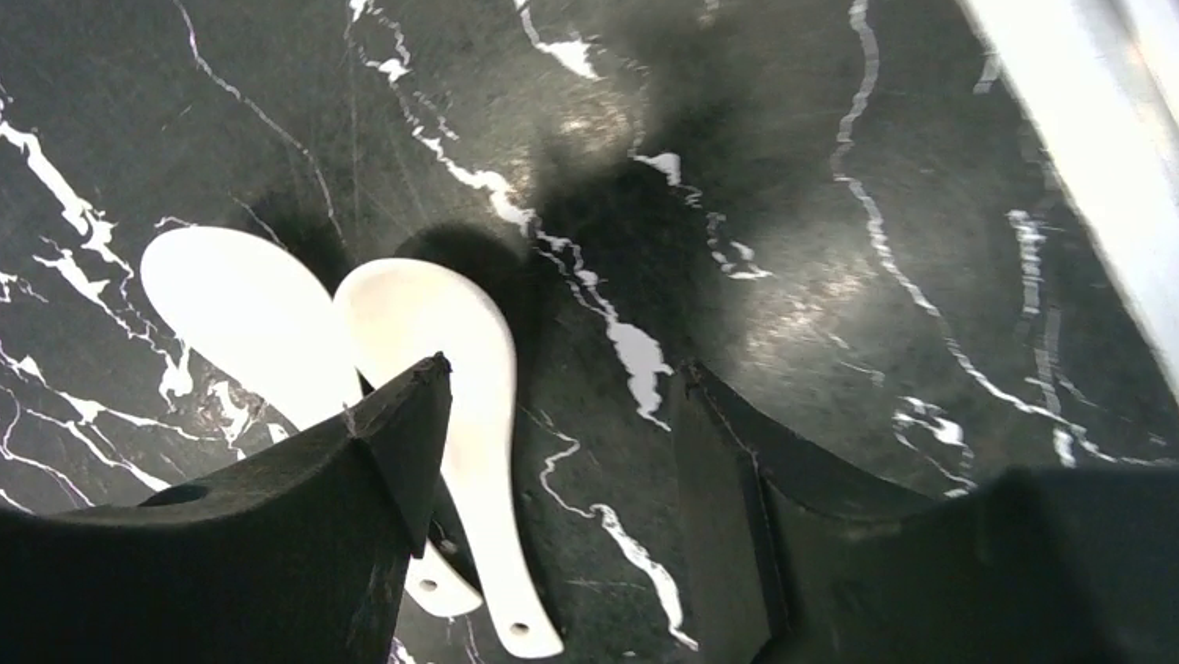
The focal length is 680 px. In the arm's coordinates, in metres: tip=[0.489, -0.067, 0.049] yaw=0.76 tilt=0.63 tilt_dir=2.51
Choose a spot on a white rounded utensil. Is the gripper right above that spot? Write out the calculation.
White rounded utensil: at (239, 298)
Where the gripper would land: (575, 327)
Error right in the picture: about -0.084 m
Error up in the picture: about 0.011 m
Picture right, in the arm's axes = (cos(yaw), sin(yaw)) = (cos(0.76), sin(0.76)) = (0.725, 0.689)
Picture up, in the arm's axes = (-sin(yaw), cos(yaw)) = (-0.689, 0.725)
Move = error right * picture right + error up * picture up = -0.084 * (0.725, 0.689) + 0.011 * (-0.689, 0.725) = (-0.068, -0.050) m
Target = tip + move = (0.489, -0.067) + (-0.068, -0.050) = (0.421, -0.117) m
Distance to move = sqrt((-0.068)^2 + (-0.050)^2) = 0.084 m
Lined up (within 0.02 m)? 0.084 >= 0.02, so no
